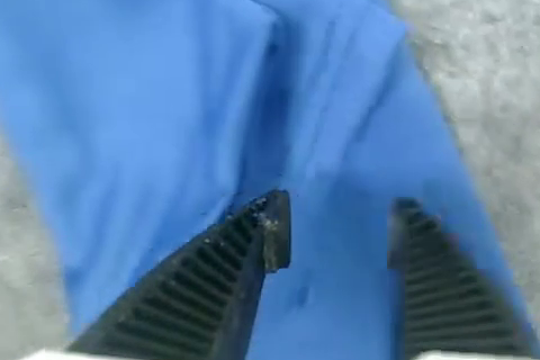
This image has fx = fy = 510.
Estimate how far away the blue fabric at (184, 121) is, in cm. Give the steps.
Physical span: about 12.0 cm
Edge pixels: (31, 184), (406, 31)
Apparent span = sqrt((406 - 31)^2 + (184 - 31)^2) = 405 px
Depth = focal length * physical span / apparent span = 510 * 12.0 / 405 = 15.1 cm
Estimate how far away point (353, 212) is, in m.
0.160
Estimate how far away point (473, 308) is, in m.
0.091
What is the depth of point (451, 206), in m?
0.164
